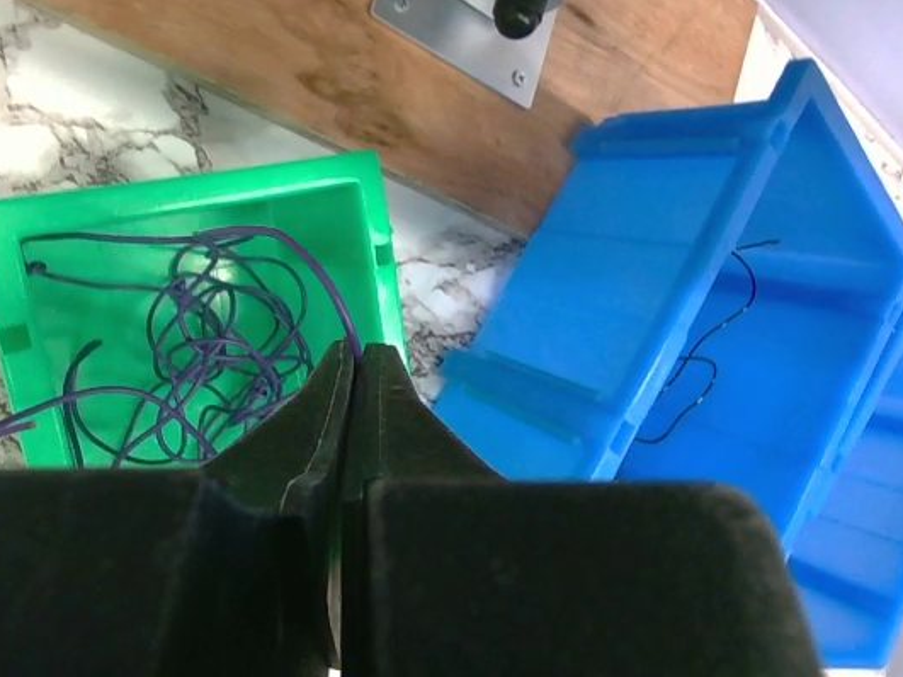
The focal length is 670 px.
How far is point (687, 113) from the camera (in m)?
0.293
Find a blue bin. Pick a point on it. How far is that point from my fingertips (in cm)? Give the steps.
Where the fingertips would meet: at (365, 361), depth ≈ 14.9 cm
Blue bin: at (630, 273), depth ≈ 27.6 cm
Forward = object depth − fingertip depth = 27.6 − 14.9 = 12.7 cm
Right of the fingertips ≈ 10.4 cm
Down from the fingertips ≈ -2.0 cm
Straight-line distance = √(forward² + right² + down²) = √(12.7² + 10.4² + (-2.0)²) = 16.5 cm
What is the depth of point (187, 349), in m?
0.263
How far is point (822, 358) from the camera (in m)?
0.335
